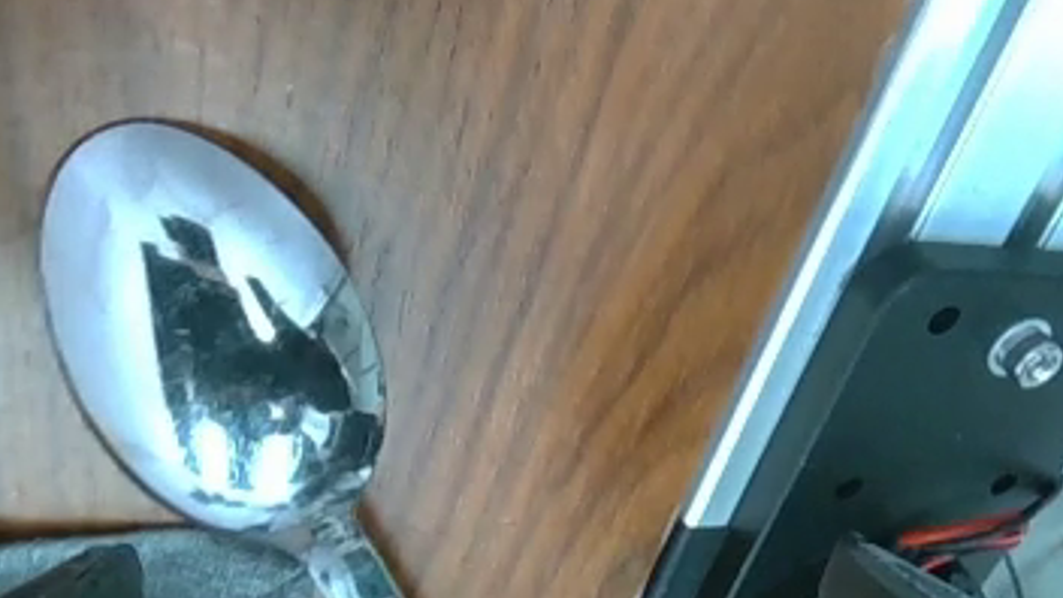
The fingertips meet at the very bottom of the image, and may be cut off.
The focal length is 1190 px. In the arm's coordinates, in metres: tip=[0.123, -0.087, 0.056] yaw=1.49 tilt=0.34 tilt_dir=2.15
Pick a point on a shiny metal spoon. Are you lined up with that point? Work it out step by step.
Shiny metal spoon: at (209, 321)
Spot straight below the gripper: (393, 345)
Error right in the image ≈ -0.028 m
Error up in the image ≈ 0.019 m
Image right, in the arm's axes = (cos(yaw), sin(yaw)) = (cos(1.49), sin(1.49)) = (0.081, 0.997)
Image up, in the arm's axes = (-sin(yaw), cos(yaw)) = (-0.997, 0.081)
Move = error right * image right + error up * image up = -0.028 * (0.081, 0.997) + 0.019 * (-0.997, 0.081) = (-0.021, -0.026) m
New position = tip + move = (0.123, -0.087) + (-0.021, -0.026) = (0.102, -0.113) m
Distance to move = sqrt((-0.021)^2 + (-0.026)^2) = 0.033 m
Lined up (within 0.02 m)? 0.033 >= 0.02, so no
